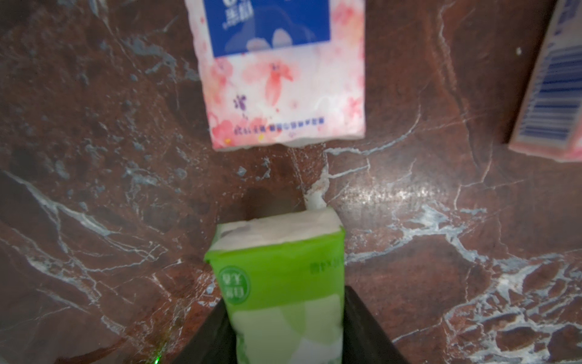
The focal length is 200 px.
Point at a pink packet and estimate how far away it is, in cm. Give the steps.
Pixel: (283, 94)
Edges: (199, 75), (364, 74)
Size in pixels = √((364 − 199)² + (75 − 74)²) = 165 px
Real size ≈ 4.8 cm
Depth = focal length × real size ÷ size in pixels = 200 × 4.8 ÷ 165 = 5.8 cm
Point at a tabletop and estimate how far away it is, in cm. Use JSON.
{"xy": [94, 189], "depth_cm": 10.3}
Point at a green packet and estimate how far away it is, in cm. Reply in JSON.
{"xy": [277, 274], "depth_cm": 6.8}
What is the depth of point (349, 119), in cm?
6.1
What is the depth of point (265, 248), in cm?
6.7
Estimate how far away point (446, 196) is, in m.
0.100
